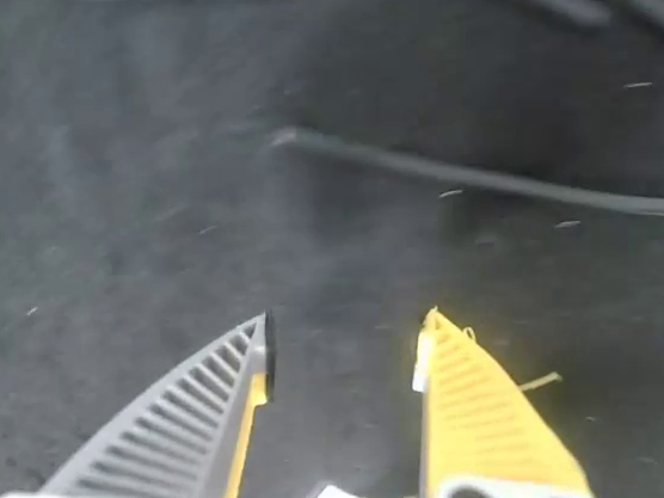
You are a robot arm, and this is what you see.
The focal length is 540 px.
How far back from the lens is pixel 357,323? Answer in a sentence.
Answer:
It's 167 mm away.
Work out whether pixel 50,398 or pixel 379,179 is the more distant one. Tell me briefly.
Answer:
Looks like pixel 50,398.
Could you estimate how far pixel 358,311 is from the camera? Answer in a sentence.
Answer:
I'd estimate 164 mm.
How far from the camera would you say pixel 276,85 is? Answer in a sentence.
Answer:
I'd estimate 126 mm.
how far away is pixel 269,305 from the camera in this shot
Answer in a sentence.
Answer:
The camera is 161 mm from pixel 269,305.
